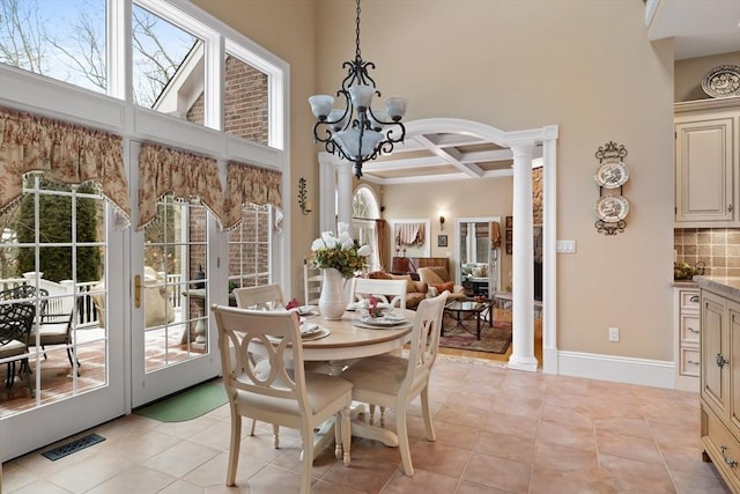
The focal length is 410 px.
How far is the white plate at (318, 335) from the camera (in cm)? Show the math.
Edges: (302, 339), (329, 330)
Physical size ~ 16.4 cm
Size in the image = sqrt((329 - 302)**2 + (339 - 330)**2) = 28 px
Distance = focal length * physical size / size in the image = 410 * 16.4 / 28 = 240.1 cm
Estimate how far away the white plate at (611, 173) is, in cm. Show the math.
Edges: (594, 176), (628, 176)
Physical size ~ 32.6 cm
Size in the image = 628 - 594 = 34 px
Distance = focal length * physical size / size in the image = 410 * 32.6 / 34 = 393.1 cm
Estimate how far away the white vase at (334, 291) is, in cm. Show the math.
Edges: (332, 268), (332, 320)
Physical size ~ 34.9 cm
Size in the image = 320 - 268 = 52 px
Distance = focal length * physical size / size in the image = 410 * 34.9 / 52 = 275.2 cm
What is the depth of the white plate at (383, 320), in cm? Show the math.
Edges: (359, 320), (407, 320)
Physical size ~ 30.4 cm
Size in the image = 407 - 359 = 48 px
Distance = focal length * physical size / size in the image = 410 * 30.4 / 48 = 259.7 cm
